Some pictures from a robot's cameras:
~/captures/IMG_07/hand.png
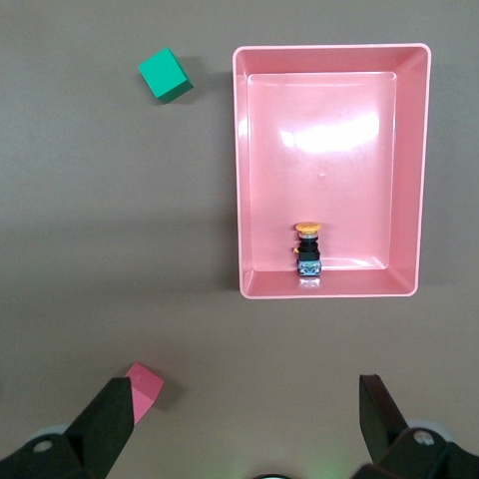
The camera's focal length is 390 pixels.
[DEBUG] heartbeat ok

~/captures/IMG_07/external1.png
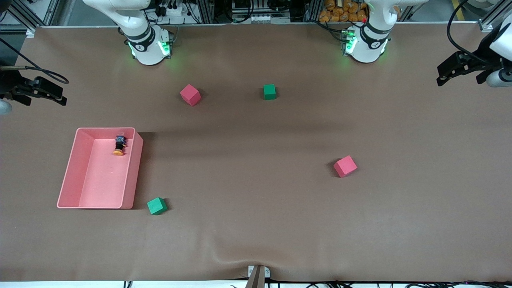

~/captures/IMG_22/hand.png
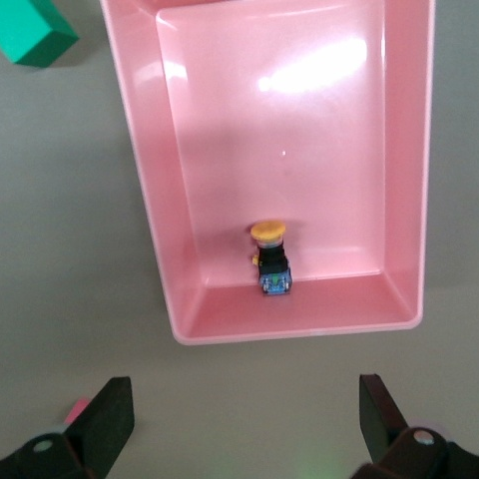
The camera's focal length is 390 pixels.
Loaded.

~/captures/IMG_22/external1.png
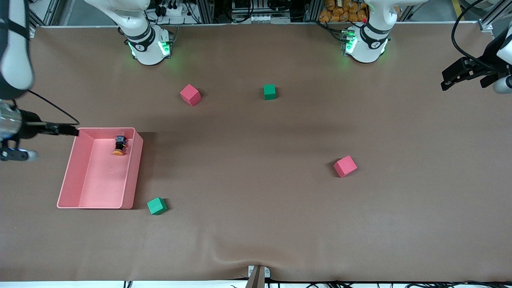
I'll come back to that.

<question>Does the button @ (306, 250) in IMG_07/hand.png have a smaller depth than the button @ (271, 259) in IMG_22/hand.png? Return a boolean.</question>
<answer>false</answer>
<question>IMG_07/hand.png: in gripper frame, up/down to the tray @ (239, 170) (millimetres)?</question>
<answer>up 112</answer>
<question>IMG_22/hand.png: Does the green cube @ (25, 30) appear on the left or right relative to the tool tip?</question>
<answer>left</answer>
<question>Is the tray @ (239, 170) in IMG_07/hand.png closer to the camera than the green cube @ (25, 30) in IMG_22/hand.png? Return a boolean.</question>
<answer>false</answer>
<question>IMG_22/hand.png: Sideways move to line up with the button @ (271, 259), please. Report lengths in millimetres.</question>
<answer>right 13</answer>
